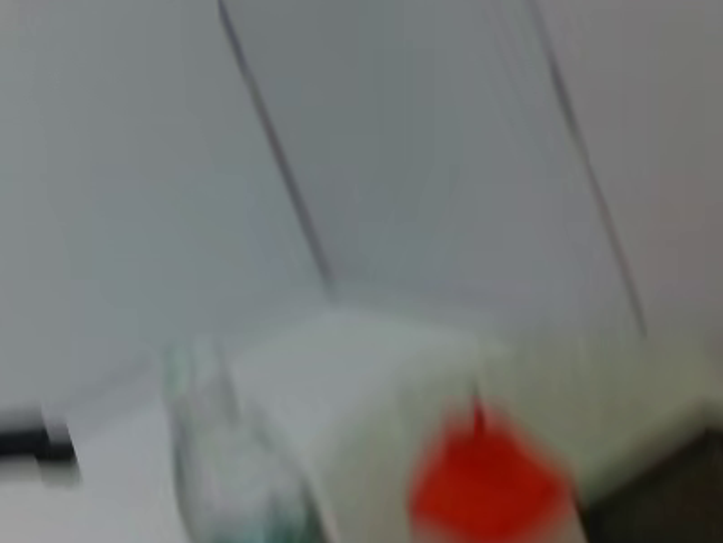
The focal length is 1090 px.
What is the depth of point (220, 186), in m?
1.016
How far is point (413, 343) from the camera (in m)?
0.836
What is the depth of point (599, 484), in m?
0.395
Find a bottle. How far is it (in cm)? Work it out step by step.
Location: (249, 513)
Edges: (175, 489), (284, 447)
Size in the image = √((284 − 175)² + (489 − 447)²) = 117 px
True size ≈ 5.2 cm
Depth = focal length × true size ÷ size in the image = 1090 × 5.2 ÷ 117 = 48.4 cm
